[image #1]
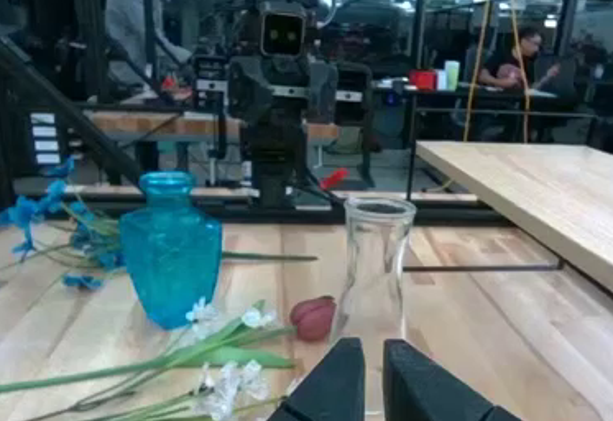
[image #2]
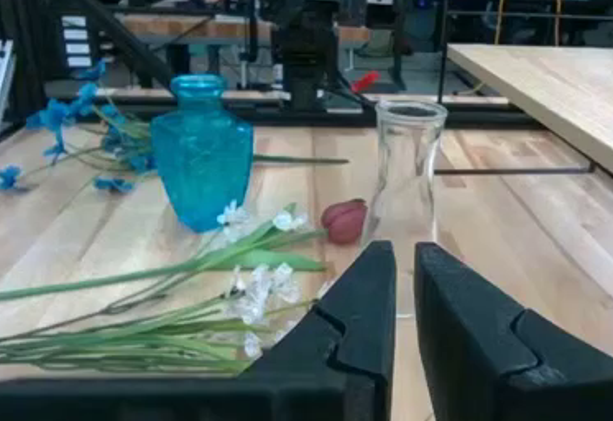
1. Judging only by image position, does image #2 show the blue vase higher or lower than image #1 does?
higher
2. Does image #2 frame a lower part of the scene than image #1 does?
yes
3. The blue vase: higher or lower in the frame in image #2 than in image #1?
higher
